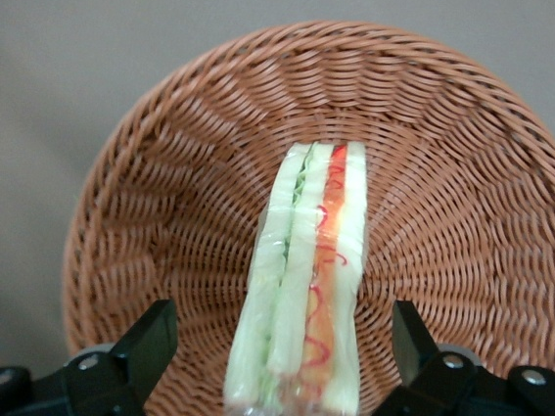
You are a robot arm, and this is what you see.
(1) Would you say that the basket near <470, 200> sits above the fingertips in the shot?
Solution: Yes
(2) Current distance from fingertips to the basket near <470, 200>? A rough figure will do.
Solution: 15 cm
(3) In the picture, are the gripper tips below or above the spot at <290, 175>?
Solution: Below
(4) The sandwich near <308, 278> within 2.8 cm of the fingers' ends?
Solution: Yes
